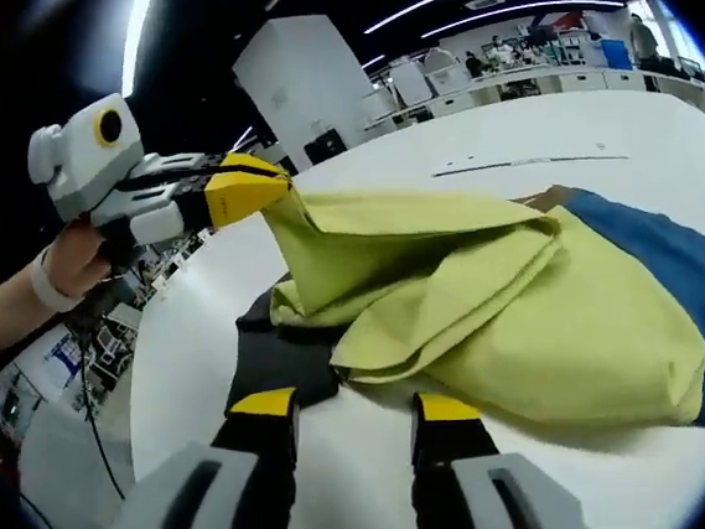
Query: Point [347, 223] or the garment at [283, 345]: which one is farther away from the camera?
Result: The garment at [283, 345]
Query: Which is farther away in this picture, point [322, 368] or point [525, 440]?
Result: Point [322, 368]
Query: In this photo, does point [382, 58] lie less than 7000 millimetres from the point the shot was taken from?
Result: Yes
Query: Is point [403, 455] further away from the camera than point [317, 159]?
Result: No
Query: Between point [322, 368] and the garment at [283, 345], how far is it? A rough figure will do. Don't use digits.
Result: Fifty-eight millimetres
